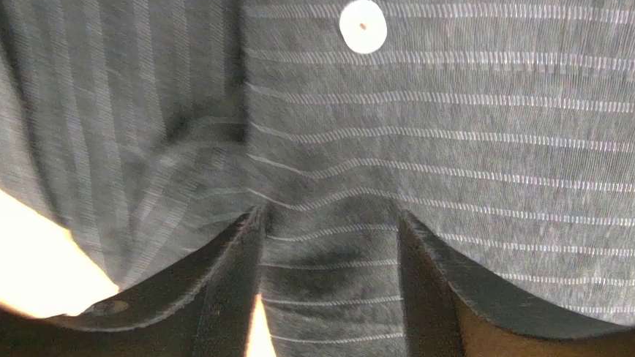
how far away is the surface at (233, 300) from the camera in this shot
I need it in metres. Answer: Around 0.103 metres
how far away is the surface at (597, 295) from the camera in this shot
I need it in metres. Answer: Around 0.168 metres
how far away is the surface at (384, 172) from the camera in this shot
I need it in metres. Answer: Around 0.153 metres
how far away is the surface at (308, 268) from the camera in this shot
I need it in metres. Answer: Around 0.169 metres
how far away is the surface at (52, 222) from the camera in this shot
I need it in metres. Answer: Around 0.204 metres
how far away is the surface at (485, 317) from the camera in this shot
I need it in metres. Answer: Around 0.069 metres
